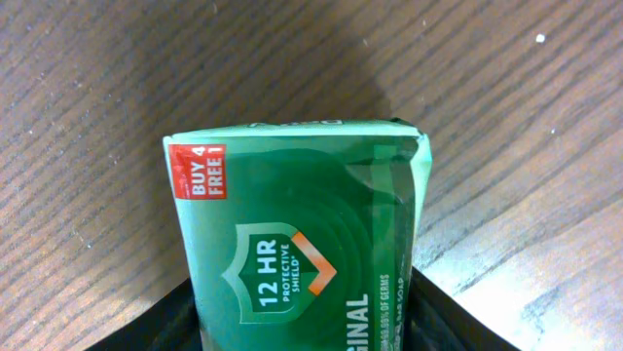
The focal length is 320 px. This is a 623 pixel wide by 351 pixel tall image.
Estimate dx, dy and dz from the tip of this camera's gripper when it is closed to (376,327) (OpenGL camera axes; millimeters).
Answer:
(15, 1, 26)

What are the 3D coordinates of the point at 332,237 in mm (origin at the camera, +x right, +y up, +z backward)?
(5, -13, -64)

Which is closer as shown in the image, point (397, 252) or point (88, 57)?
point (397, 252)

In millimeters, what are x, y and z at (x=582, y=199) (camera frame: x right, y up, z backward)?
(80, -7, -91)

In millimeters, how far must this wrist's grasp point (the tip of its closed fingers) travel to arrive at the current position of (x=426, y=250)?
38

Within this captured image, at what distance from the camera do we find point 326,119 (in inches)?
3.46

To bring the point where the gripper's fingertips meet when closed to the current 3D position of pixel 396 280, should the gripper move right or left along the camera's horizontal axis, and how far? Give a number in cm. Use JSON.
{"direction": "right", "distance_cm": 1.9}

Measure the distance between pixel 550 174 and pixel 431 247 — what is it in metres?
0.039

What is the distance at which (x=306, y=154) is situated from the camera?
6.1 cm

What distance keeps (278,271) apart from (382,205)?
0.025 meters

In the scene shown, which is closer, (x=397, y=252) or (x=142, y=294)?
(x=397, y=252)

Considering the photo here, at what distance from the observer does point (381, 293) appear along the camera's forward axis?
6.7 centimetres

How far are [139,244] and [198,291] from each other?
4.1cm

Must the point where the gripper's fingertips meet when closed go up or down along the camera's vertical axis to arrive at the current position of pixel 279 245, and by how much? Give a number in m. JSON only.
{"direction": "up", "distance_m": 0.020}

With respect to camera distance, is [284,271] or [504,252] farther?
[504,252]

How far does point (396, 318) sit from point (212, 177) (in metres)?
0.050

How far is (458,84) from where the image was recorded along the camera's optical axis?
85 mm

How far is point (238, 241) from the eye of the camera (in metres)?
0.065

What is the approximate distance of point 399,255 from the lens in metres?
0.066

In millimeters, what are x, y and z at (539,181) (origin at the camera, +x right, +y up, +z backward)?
(67, -2, -90)

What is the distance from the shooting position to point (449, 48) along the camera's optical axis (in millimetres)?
83

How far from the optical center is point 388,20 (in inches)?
3.24

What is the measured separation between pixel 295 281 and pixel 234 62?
0.192 feet

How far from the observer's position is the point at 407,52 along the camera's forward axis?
0.275 ft

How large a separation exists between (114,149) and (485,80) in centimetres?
10.6
